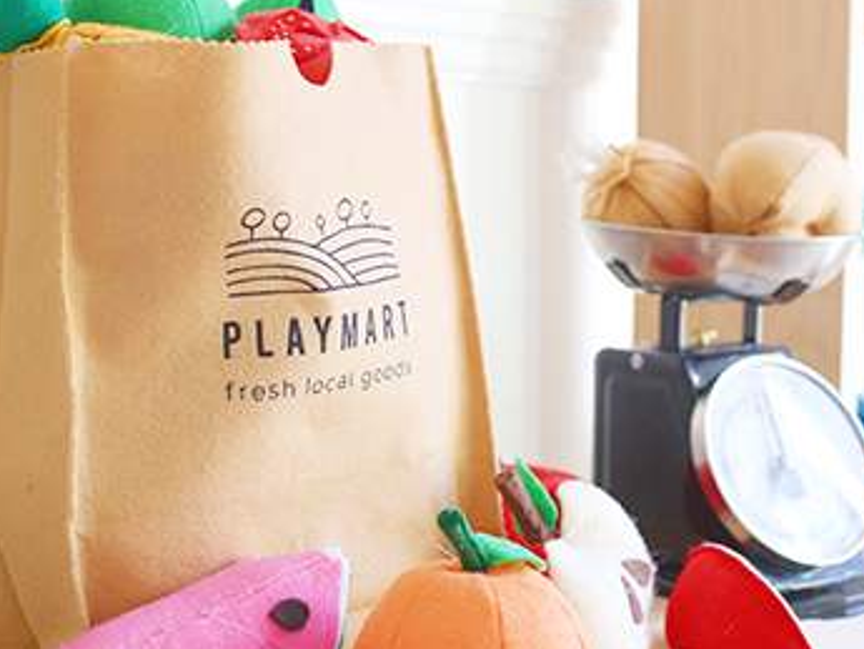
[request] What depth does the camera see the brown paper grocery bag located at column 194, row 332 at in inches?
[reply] 24.1 inches
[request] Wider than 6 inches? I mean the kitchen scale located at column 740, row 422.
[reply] no
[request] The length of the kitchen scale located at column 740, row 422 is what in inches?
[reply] 6.7 inches
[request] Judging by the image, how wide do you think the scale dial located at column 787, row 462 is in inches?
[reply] 3.6 inches
